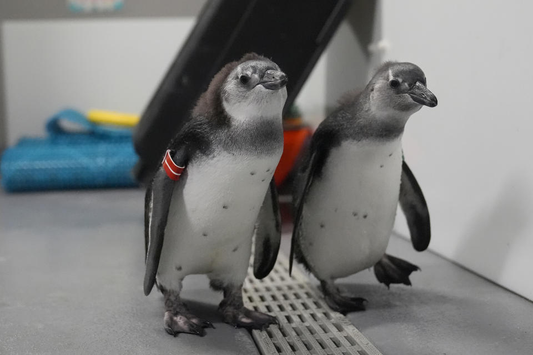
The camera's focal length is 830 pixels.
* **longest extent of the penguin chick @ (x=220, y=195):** 0.410 meters.
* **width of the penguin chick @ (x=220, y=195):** 0.183 meters.
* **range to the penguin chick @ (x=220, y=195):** 1.179 meters.
